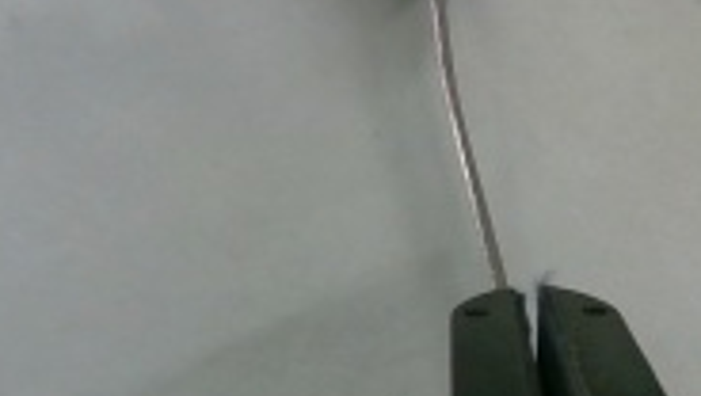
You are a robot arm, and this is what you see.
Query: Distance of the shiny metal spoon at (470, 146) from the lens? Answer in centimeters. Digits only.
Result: 13.2
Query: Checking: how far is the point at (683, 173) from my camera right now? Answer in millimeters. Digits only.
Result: 130
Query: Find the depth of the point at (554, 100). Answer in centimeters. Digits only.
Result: 13.5
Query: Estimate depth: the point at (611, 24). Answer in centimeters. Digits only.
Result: 14.0
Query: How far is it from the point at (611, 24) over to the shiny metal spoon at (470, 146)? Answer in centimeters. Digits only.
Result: 3.4
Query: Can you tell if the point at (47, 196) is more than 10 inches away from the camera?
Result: No
